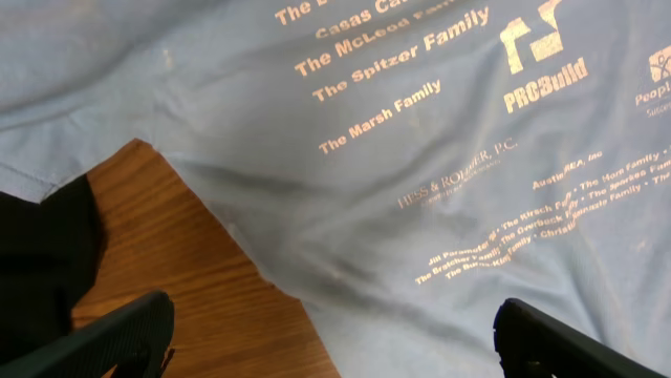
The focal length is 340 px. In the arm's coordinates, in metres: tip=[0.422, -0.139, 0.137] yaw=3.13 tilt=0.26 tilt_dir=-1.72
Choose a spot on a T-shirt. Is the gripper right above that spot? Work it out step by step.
T-shirt: pixel (415, 143)
Spot straight below the gripper: (328, 197)
Offset right in the picture ≈ 0.059 m
Offset up in the picture ≈ 0.038 m
Picture right, in the arm's axes = (cos(yaw), sin(yaw)) = (cos(3.13), sin(3.13)) = (-1.000, 0.012)
Picture up, in the arm's axes = (-sin(yaw), cos(yaw)) = (-0.012, -1.000)
Move = offset right × picture right + offset up × picture up = 0.059 × (-1.000, 0.012) + 0.038 × (-0.012, -1.000) = (-0.059, -0.037) m
Goal = tip + move = (0.422, -0.139) + (-0.059, -0.037) = (0.363, -0.176) m
Length of the move = √((-0.059)² + (-0.037)²) = 0.070 m
Lined up (within 0.02 m)? 0.070 ≥ 0.02, so no
